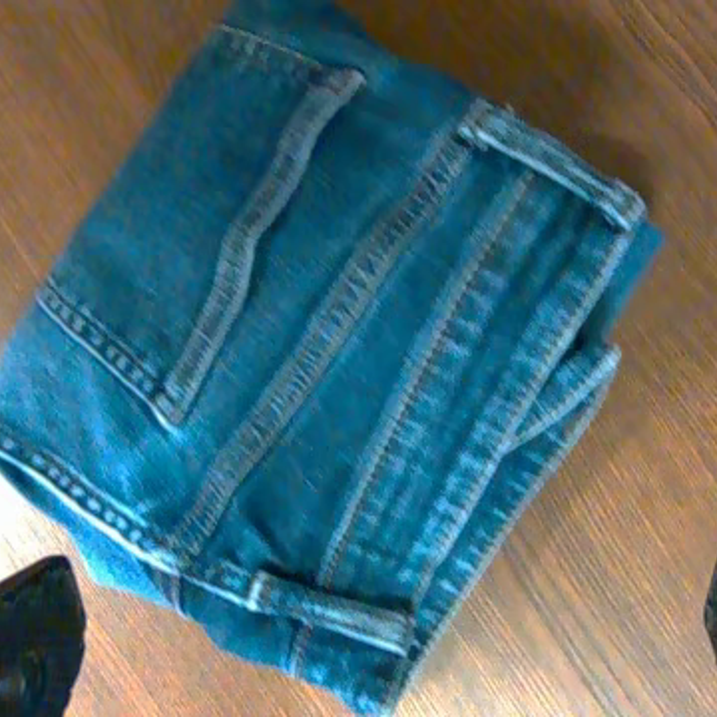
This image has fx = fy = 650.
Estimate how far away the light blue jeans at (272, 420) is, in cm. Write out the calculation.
Real size ≈ 21.5 cm
Edges: (160, 602), (474, 96)
Size in the image = √((474 − 160)² + (602 − 96)²) = 596 px
Depth = focal length × real size ÷ size in the image = 650 × 21.5 ÷ 596 = 23.4 cm
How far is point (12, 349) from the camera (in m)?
0.26
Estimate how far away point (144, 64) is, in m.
0.30
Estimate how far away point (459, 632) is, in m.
0.28
